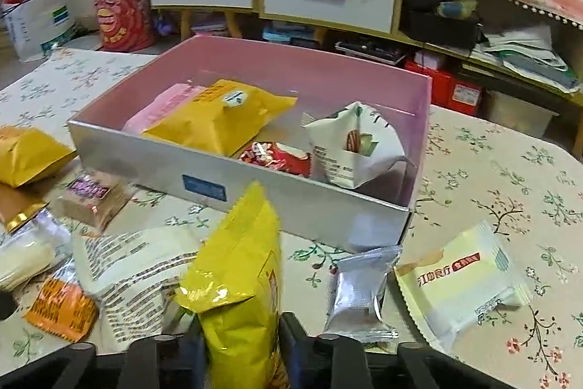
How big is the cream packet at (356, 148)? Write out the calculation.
True size: about 4.8 cm
Opposite edges: (340, 110), (369, 180)
Size in pixels = sqrt((369 - 340)^2 + (180 - 110)^2) = 76 px
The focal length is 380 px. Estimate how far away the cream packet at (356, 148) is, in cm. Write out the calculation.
Distance from the camera = focal length * true size / size in pixels = 380 * 4.8 / 76 = 24.0 cm
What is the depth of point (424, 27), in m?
0.787
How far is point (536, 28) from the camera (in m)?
0.676
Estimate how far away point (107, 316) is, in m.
0.160
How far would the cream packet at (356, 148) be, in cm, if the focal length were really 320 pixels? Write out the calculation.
Distance from the camera = focal length * true size / size in pixels = 320 * 4.8 / 76 = 20.2 cm
